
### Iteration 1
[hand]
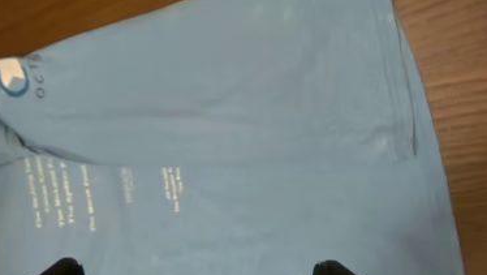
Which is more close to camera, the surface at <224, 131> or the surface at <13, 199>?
The surface at <224, 131>.
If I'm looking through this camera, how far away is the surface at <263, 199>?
42.6 cm.
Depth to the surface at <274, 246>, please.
42.2 cm.

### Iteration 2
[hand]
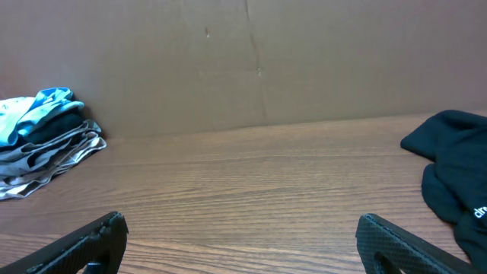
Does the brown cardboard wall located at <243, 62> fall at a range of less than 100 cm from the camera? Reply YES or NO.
YES.
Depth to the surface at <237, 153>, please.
54.0 cm.
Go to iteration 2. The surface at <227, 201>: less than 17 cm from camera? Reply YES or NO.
NO.
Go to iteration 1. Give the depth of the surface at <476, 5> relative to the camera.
36.3 cm.
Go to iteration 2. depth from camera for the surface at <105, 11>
58.1 cm.
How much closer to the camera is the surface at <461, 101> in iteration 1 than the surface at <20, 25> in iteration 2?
27.2 cm.
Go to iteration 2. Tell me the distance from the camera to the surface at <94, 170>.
59.6 cm.
